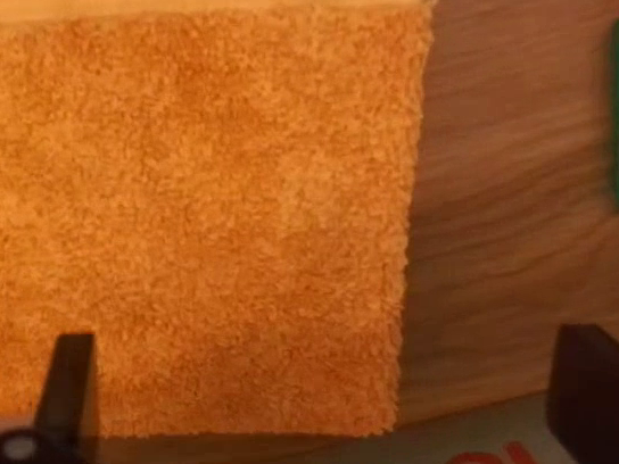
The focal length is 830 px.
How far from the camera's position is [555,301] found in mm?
313

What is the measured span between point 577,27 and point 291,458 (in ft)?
0.58

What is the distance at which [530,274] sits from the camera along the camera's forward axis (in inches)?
12.17

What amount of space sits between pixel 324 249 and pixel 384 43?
0.216ft

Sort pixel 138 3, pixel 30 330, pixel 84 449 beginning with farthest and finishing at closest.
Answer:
pixel 30 330, pixel 138 3, pixel 84 449

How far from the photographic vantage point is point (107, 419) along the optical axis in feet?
0.93

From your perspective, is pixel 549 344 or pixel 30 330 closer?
pixel 30 330

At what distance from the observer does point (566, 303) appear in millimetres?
313

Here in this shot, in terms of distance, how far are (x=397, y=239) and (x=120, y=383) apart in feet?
0.34

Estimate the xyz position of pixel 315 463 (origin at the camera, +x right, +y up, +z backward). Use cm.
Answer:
(0.2, -8.5, -30.7)

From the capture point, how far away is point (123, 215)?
26.9cm

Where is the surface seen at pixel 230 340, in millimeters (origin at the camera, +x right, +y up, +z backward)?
(-27, -37, -279)

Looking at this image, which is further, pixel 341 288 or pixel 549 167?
pixel 549 167

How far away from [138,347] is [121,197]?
5.2cm

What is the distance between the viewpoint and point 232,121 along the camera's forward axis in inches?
10.37

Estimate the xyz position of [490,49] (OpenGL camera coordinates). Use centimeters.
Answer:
(5.8, 5.9, -28.8)

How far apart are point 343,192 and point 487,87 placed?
6.3 cm

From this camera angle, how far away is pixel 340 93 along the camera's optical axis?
10.32 inches

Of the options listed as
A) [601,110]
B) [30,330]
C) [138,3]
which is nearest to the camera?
[138,3]

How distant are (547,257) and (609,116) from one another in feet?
0.17

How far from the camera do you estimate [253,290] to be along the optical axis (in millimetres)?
276

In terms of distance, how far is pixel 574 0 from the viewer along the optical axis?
0.29 m
